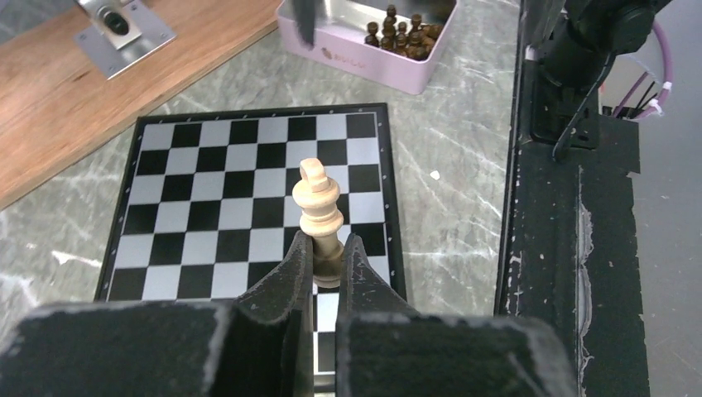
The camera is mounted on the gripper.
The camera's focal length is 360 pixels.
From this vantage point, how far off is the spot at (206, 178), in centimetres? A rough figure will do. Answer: Roughly 36 centimetres from the viewpoint.
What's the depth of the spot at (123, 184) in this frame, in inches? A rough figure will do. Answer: Close to 14 inches.
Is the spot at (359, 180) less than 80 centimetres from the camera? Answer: yes
